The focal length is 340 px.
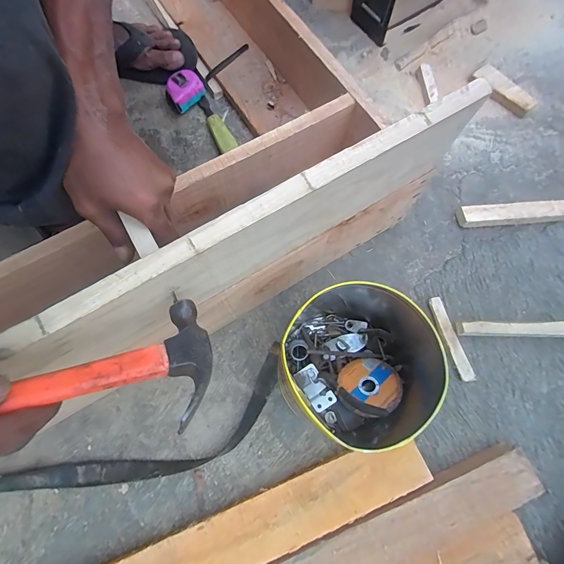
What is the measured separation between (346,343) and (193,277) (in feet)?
0.747

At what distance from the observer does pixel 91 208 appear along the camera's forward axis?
283 millimetres

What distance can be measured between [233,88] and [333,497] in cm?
61.4

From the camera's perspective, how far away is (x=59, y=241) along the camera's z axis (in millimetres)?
381

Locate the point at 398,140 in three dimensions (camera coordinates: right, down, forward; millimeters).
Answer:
(99, -120, 283)

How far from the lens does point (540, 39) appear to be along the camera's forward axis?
0.641 metres

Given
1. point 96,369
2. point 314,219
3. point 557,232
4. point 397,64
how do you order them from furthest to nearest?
point 397,64 → point 557,232 → point 314,219 → point 96,369

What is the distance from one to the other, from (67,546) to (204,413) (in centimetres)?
20.2

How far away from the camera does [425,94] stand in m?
0.582

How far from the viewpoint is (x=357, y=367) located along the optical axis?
1.355 feet

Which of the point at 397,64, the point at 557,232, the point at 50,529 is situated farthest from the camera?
the point at 397,64

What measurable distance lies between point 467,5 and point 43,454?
101.8cm

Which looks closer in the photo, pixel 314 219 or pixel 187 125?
pixel 314 219

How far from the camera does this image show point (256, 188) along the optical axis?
49.4 cm

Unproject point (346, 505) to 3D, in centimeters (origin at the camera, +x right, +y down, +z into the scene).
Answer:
(7.1, 24.8, 37.2)

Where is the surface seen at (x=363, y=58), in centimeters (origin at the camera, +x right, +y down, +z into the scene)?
(15.1, -41.5, 62.3)

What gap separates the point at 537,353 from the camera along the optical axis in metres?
0.463

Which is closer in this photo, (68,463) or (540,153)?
(68,463)

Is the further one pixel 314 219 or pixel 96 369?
pixel 314 219

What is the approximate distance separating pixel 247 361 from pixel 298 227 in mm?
215

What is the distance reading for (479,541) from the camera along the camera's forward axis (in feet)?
1.184

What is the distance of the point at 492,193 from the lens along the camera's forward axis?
546 millimetres

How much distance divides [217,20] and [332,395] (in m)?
0.670
